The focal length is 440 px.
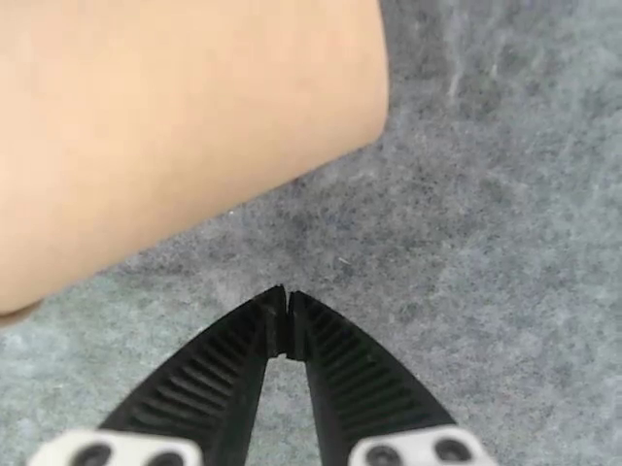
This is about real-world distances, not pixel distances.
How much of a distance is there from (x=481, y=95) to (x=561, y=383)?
0.327 ft

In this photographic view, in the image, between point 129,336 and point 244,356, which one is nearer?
point 244,356

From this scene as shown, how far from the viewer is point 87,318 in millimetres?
135

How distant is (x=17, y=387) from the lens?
0.458ft

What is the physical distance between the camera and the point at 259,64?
0.071 meters

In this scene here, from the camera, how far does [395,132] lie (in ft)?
0.420

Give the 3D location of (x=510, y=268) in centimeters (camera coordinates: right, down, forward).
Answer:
(6.0, 1.1, 13.9)

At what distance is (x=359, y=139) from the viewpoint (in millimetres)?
93

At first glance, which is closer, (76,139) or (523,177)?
(76,139)

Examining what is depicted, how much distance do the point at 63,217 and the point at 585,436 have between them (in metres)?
0.174

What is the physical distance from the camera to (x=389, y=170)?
130mm

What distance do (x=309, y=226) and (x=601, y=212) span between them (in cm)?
9.0

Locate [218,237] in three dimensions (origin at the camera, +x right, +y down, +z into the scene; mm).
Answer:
(-31, 1, 133)

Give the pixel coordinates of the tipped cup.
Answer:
[186,127]

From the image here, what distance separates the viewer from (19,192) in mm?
66

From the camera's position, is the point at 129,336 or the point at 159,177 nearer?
the point at 159,177

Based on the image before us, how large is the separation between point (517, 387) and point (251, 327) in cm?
9.6

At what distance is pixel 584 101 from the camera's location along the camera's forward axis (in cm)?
12.8
